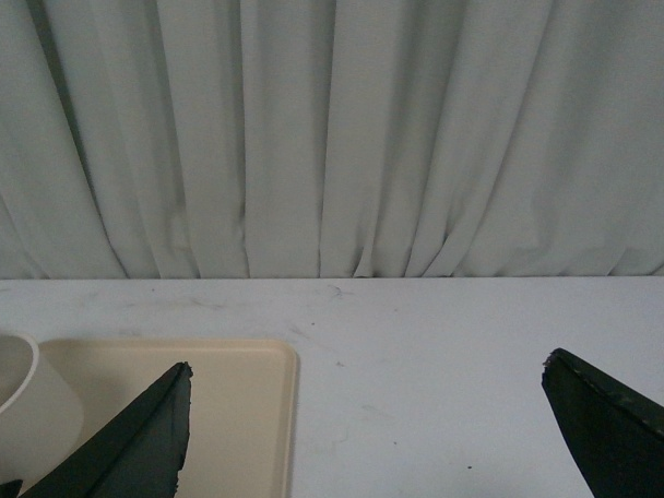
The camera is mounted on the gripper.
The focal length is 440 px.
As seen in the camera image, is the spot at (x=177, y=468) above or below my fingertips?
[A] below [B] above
[A]

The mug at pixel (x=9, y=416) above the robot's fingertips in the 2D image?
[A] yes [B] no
[B]

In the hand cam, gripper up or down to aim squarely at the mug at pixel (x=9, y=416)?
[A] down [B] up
[A]

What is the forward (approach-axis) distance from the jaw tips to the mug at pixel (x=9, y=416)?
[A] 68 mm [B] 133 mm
[B]

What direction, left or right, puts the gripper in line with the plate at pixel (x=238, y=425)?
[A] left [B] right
[A]

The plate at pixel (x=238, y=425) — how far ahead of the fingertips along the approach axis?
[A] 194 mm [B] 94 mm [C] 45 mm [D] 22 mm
[A]

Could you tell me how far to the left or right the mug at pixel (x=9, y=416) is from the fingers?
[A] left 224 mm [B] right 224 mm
[A]

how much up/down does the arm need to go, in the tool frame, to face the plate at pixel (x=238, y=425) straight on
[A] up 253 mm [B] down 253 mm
[B]

